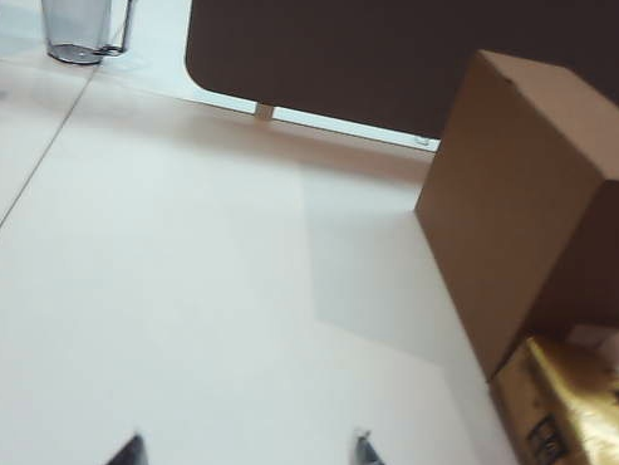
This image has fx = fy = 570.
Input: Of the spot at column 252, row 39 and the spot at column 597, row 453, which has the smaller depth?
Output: The spot at column 597, row 453.
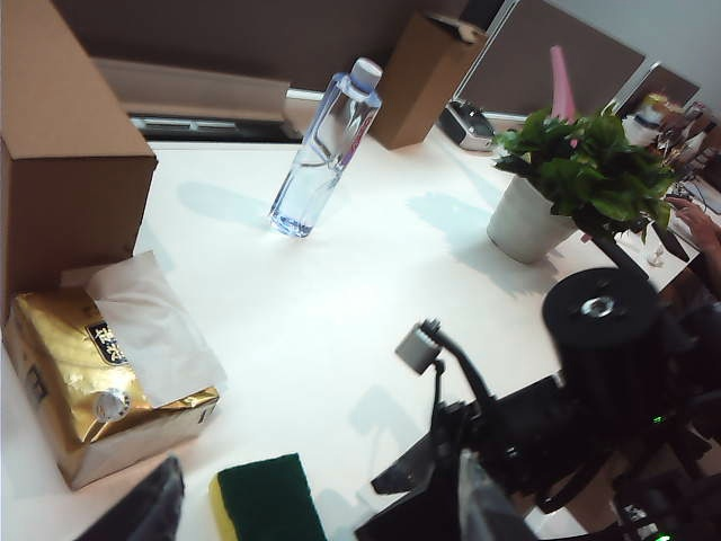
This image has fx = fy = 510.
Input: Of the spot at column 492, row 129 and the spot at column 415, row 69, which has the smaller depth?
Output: The spot at column 415, row 69.
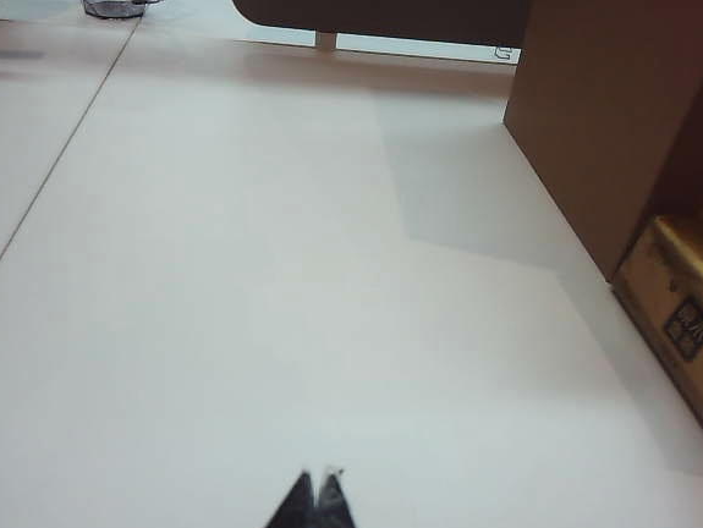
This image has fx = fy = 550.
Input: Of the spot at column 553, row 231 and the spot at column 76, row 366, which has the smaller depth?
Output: The spot at column 76, row 366.
